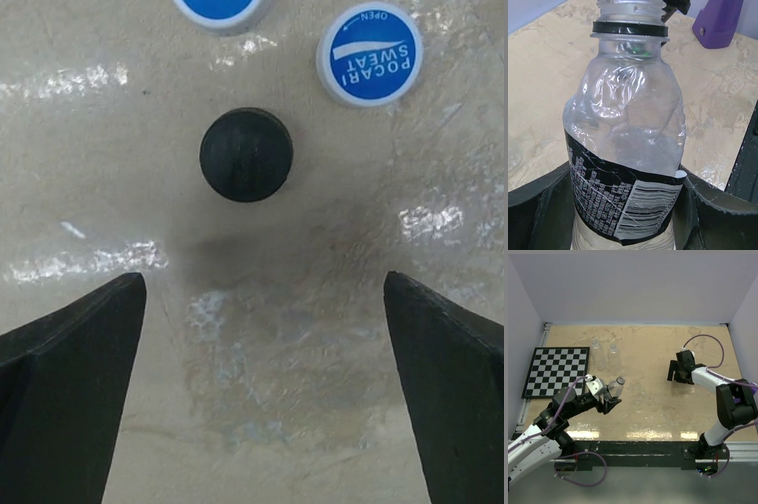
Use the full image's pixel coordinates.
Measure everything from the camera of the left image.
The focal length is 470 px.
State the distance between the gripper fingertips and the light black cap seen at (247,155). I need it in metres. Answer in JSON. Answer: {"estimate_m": 0.04}
